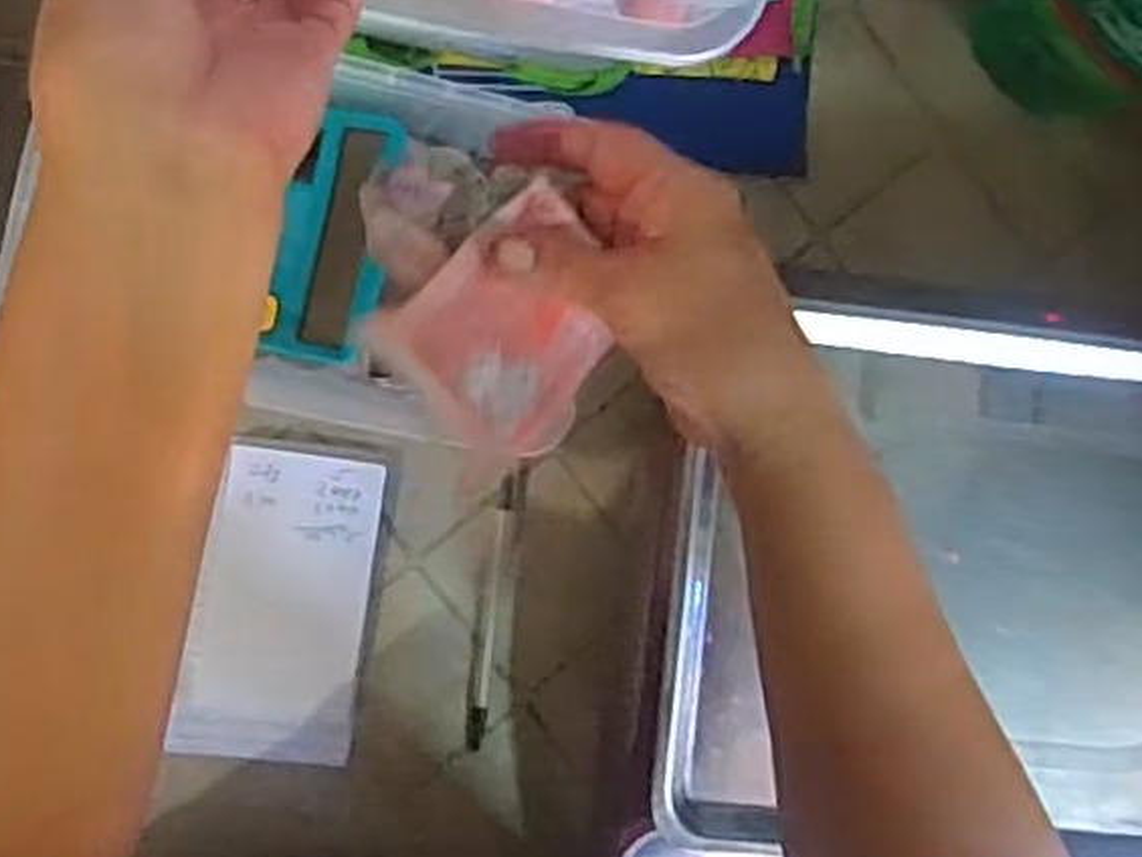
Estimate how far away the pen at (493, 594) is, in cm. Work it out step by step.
Opposite edges: (506, 477), (479, 752)
Real size across the view ~ 14.0 cm
Size in the image = sqrt((506 - 479)**2 + (752 - 477)**2) = 276 px
Focal length ~ 1220 px
Depth = focal length * real size / size in the image = 1220 * 14.0 / 276 = 61.9 cm
